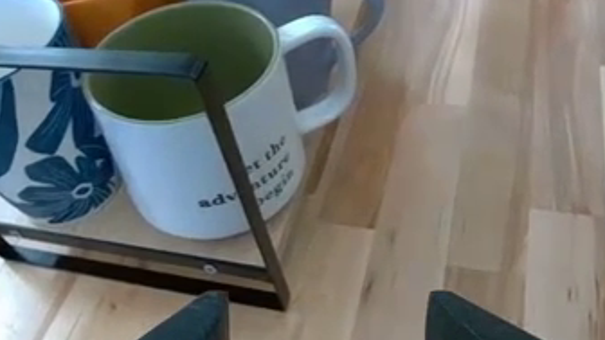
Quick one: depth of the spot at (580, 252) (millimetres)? around 330mm
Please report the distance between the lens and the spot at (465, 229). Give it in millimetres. around 351mm
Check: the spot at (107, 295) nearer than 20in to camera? yes
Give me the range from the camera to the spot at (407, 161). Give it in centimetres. around 39.6cm
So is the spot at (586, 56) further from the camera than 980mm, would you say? no
